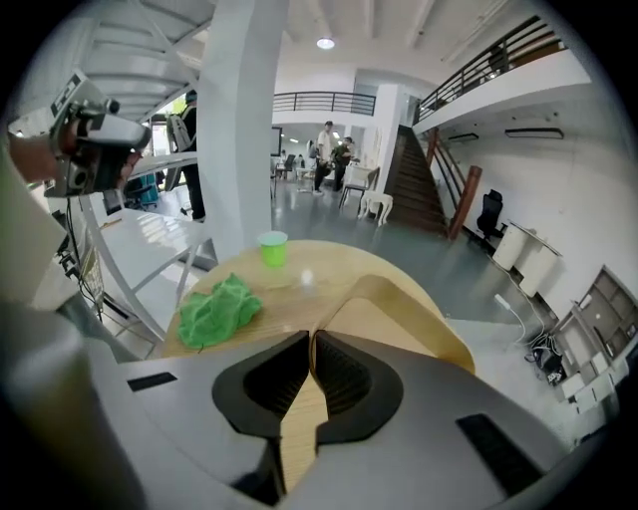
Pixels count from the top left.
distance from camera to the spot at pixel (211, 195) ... 0.54 m.
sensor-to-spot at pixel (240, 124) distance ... 0.40 m.
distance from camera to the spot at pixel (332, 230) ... 1.88 m.
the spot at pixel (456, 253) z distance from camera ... 1.71 m.
